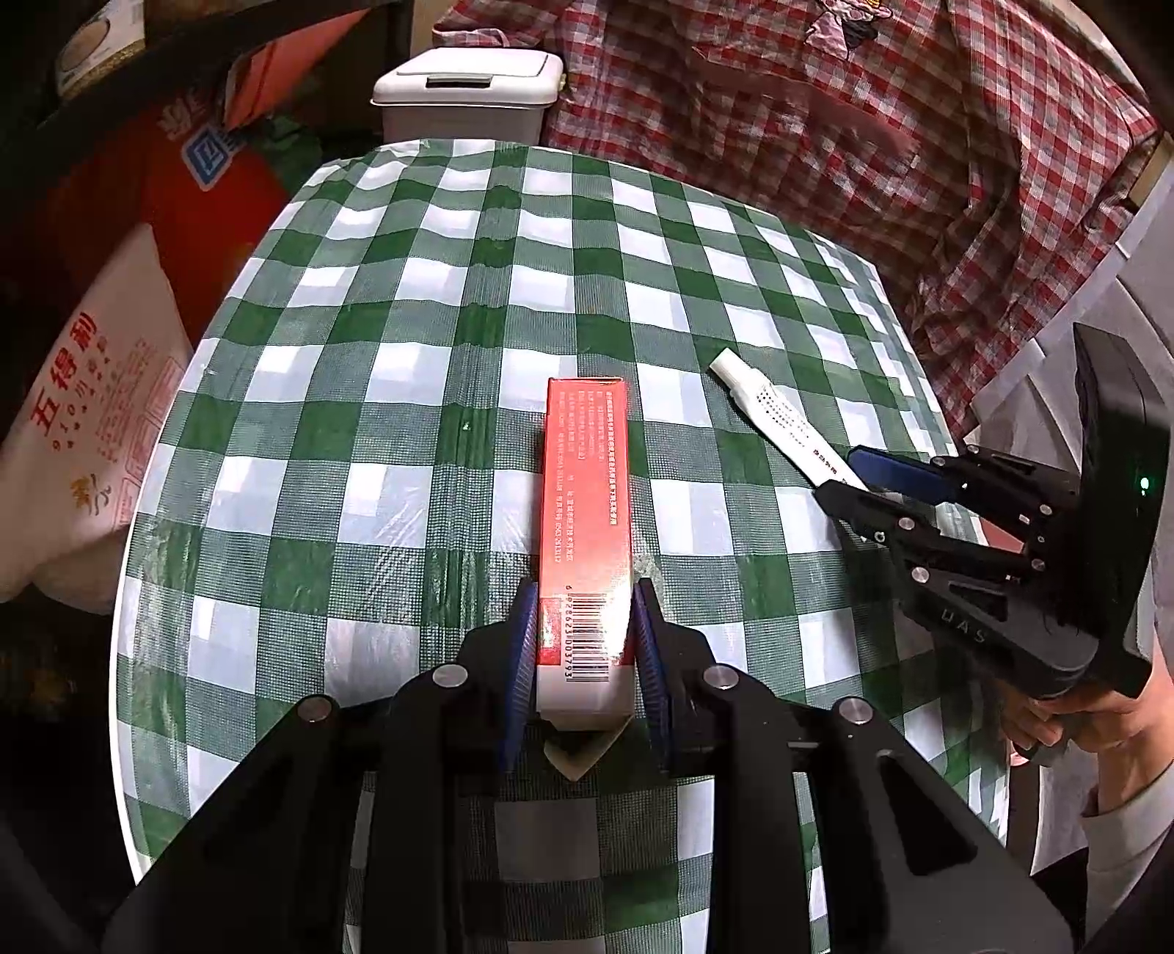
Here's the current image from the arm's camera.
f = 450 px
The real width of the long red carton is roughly 1.0 inches.
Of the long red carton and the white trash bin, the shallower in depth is the long red carton.
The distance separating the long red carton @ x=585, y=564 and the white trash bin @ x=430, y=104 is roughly 18.0 inches.
